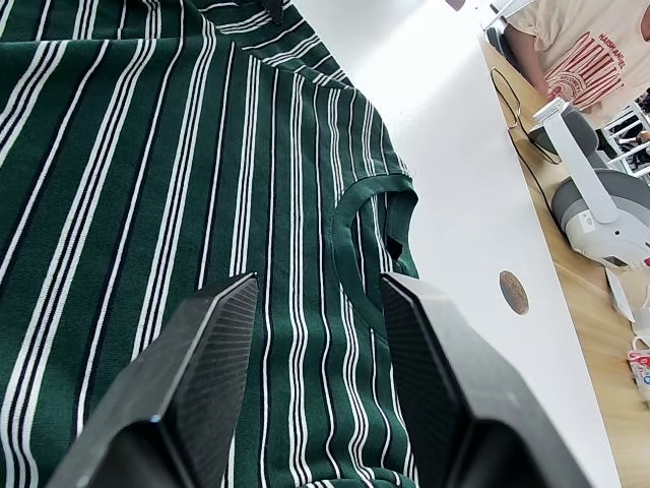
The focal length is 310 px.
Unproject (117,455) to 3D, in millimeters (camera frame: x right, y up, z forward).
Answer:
(-33, -31, 49)

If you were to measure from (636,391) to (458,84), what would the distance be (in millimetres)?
493

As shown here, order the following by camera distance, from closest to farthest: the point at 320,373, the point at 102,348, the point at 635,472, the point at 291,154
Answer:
the point at 102,348, the point at 320,373, the point at 291,154, the point at 635,472

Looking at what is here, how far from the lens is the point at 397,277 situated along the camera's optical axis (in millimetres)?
93

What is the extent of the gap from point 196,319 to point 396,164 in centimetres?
25.1

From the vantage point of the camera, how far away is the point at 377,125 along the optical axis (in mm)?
291

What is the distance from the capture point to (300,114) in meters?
0.24

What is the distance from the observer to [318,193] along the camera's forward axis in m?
0.22

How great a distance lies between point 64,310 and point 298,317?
0.10 meters

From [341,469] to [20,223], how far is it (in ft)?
0.60

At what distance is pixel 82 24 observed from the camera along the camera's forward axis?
6.74 inches

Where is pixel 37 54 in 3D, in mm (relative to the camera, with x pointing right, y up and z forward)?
(-141, 102, 147)

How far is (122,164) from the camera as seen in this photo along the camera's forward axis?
155mm

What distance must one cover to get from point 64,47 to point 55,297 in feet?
0.43

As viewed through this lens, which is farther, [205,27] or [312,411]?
[205,27]

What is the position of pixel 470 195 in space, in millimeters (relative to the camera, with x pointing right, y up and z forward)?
(167, 75, 350)

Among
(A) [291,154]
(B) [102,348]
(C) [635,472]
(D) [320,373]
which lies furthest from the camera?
(C) [635,472]

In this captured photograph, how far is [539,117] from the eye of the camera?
1.696ft

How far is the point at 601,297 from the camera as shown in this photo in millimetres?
454

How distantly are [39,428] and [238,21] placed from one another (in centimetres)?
28.6

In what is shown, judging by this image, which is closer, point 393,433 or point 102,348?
point 102,348

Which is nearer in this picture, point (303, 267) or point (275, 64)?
point (303, 267)

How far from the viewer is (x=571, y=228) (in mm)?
466
